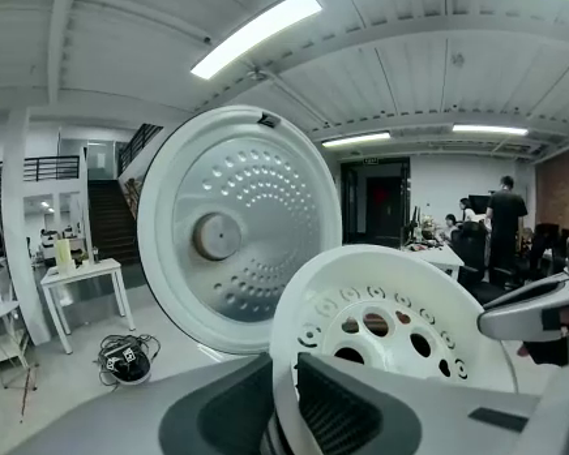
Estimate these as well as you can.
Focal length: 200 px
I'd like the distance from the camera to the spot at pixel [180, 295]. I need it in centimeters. 13.8
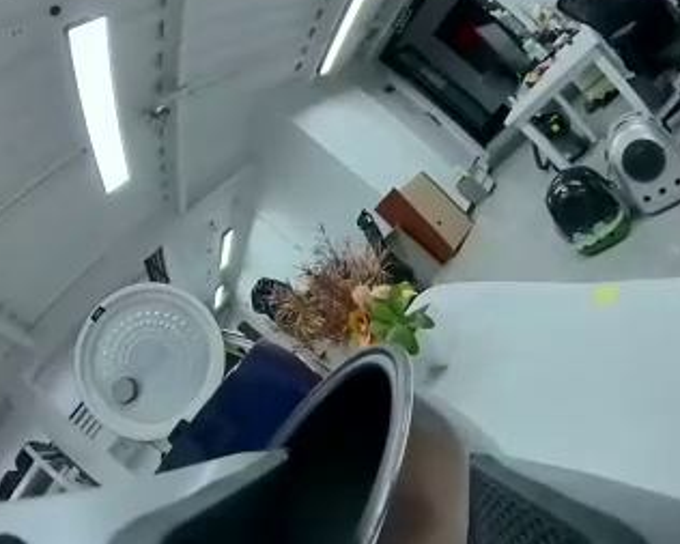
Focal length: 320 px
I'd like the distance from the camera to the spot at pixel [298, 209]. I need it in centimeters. 425.7
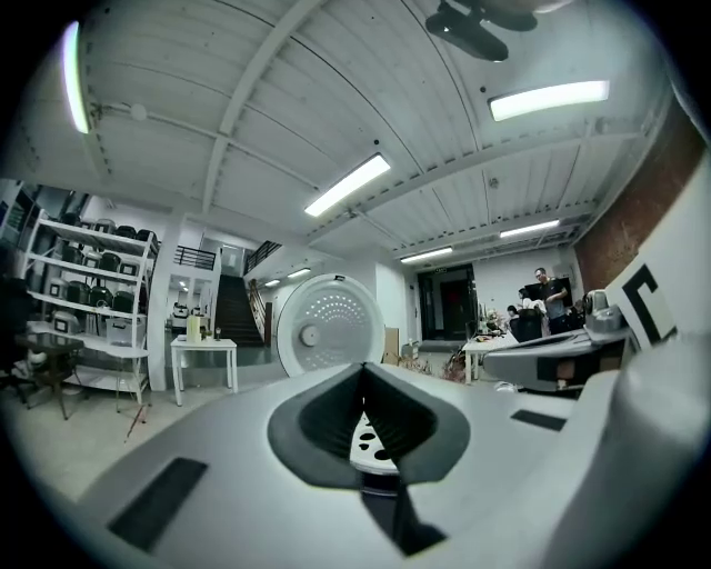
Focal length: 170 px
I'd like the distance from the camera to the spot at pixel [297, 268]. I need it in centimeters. 486.4
